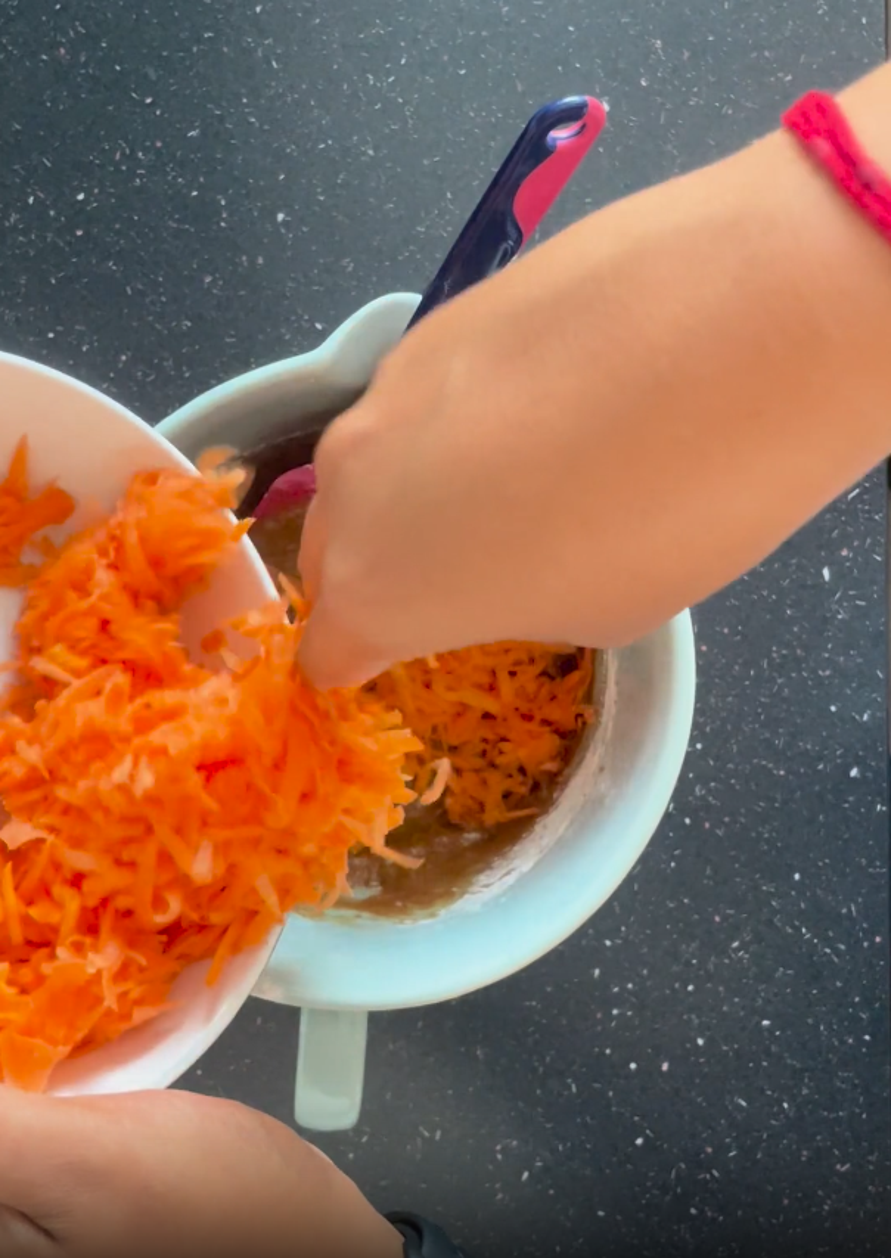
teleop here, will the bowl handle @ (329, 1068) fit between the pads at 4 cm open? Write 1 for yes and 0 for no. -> 1
